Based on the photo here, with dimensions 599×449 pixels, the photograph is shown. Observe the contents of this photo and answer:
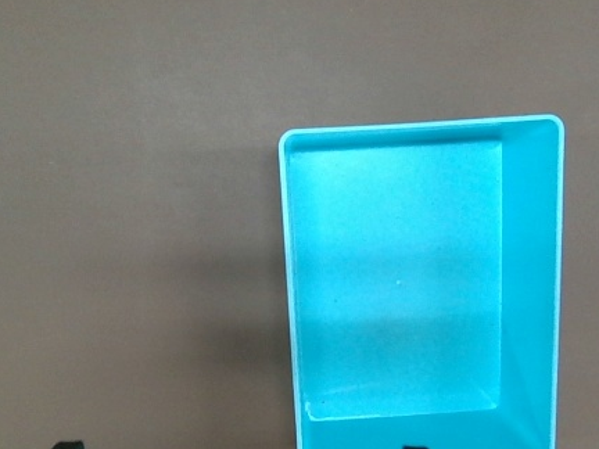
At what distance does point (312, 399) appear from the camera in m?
0.58

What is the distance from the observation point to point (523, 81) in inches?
21.84

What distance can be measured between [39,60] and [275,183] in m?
0.26

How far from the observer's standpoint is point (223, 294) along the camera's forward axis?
0.56 m

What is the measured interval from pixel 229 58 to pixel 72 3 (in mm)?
159

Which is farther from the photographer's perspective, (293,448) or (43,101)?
(293,448)

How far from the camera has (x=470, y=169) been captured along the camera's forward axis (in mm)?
559

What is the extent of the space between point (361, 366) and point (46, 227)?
0.36m

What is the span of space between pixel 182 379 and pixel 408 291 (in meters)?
0.26

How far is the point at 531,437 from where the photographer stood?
0.52 m

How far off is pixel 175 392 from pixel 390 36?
0.43m

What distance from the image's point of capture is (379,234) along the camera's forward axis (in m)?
0.56

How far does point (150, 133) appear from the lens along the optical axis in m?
0.54

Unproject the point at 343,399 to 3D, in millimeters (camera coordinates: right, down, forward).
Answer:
(48, 193, 578)

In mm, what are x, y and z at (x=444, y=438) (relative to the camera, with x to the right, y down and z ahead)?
(148, 219, 536)

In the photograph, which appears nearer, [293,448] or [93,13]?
[93,13]

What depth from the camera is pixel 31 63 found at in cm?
52.9

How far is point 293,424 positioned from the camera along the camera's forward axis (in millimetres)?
579

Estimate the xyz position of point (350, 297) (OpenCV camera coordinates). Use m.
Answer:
(0.053, 0.078, 0.567)

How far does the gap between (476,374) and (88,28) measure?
538mm
